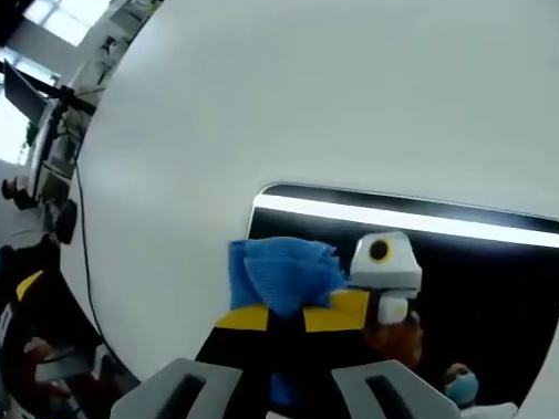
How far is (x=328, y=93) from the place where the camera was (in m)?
0.153

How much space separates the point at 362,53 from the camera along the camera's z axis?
0.146 meters

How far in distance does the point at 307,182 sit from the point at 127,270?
0.216 meters

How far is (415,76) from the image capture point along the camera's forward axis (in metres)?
0.126

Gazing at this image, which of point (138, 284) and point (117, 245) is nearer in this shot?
point (138, 284)

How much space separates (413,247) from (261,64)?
0.193 metres

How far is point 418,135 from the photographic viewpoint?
12.2cm

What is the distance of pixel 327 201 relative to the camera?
0.135 metres

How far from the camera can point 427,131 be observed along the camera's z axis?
4.72 inches

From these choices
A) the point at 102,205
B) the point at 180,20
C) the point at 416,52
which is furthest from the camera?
the point at 180,20

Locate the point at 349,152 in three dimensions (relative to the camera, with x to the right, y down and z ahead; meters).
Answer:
(0.044, -0.036, 0.140)

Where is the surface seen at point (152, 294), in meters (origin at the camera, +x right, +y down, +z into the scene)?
(-0.122, 0.084, 0.191)

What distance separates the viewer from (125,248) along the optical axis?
222 millimetres

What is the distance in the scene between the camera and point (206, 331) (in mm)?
159

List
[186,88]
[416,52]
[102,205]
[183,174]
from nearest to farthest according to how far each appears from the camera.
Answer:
1. [416,52]
2. [183,174]
3. [186,88]
4. [102,205]

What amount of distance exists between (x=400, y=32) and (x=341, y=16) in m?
0.062

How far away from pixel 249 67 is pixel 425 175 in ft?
0.582

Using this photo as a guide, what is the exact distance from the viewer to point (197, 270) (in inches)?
6.76

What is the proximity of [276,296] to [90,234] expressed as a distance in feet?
1.143

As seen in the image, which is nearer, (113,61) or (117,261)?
(117,261)

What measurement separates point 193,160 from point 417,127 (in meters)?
0.180

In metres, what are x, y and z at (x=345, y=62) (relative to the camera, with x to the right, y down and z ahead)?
(0.053, -0.114, 0.151)
